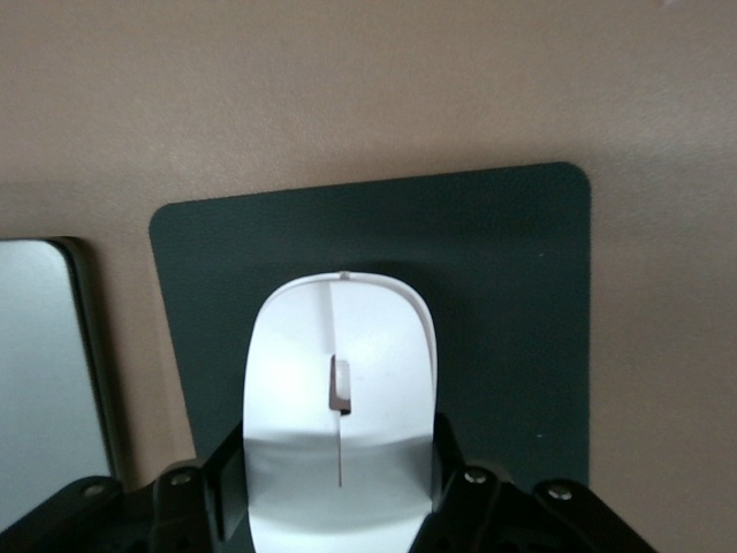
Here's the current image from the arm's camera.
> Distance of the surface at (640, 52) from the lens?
15.0cm
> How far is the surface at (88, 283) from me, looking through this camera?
17.1cm
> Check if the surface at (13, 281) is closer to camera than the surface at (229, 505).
no
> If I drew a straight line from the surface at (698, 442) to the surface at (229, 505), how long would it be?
18.1cm
